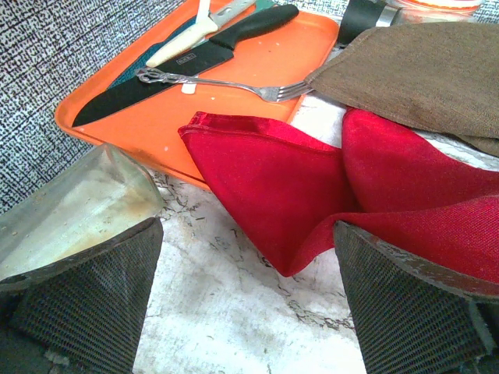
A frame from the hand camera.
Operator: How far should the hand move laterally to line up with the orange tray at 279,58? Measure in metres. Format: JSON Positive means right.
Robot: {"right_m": 0.043}
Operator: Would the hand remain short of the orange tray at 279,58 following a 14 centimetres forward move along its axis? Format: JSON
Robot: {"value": true}
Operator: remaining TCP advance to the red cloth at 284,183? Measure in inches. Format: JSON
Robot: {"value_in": 3.0}
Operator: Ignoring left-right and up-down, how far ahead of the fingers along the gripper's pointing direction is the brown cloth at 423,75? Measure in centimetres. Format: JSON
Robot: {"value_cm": 16.5}
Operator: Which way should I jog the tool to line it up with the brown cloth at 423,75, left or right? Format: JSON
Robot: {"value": "right"}
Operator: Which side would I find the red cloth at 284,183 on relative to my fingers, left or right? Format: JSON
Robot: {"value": "right"}
